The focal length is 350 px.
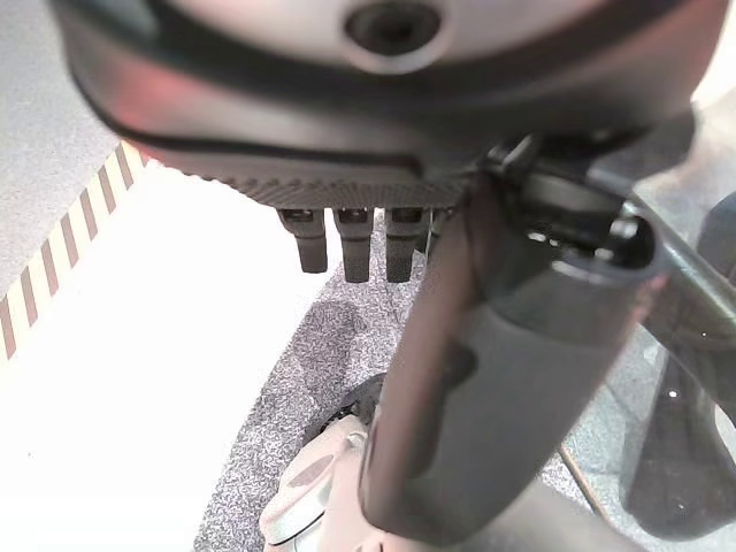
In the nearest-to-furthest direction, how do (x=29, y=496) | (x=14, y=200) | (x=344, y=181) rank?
(x=344, y=181)
(x=29, y=496)
(x=14, y=200)

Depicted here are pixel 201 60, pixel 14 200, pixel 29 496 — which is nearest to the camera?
pixel 201 60

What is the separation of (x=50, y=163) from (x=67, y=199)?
3.50 inches

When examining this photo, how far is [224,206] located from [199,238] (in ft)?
0.247

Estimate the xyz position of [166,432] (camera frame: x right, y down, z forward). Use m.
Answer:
(-0.337, 0.220, 0.537)

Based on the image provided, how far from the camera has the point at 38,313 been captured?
0.564 m

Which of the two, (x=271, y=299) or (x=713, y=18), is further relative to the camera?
(x=271, y=299)

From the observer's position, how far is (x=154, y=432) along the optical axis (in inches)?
21.06

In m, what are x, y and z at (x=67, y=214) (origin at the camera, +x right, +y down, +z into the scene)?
(-0.564, -0.135, 0.614)

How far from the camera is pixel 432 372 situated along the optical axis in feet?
0.185

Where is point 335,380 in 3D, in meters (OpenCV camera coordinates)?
(-0.083, 0.150, 0.581)

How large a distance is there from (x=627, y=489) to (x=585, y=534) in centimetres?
59.8

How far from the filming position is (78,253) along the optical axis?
1.957 feet

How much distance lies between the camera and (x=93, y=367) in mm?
553

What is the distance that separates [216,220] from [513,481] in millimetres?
679

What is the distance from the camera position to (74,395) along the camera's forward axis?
54.0 centimetres

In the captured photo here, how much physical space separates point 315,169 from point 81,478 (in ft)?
2.282

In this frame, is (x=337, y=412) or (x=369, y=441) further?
(x=337, y=412)

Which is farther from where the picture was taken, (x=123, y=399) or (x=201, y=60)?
(x=123, y=399)

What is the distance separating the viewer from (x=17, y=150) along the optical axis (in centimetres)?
64.1

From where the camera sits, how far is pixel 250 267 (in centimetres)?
61.6

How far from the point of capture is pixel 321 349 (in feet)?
1.939
